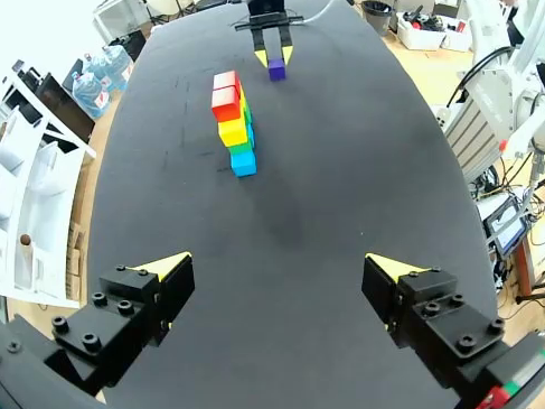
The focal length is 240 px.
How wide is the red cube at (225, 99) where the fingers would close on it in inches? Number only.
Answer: 1.3
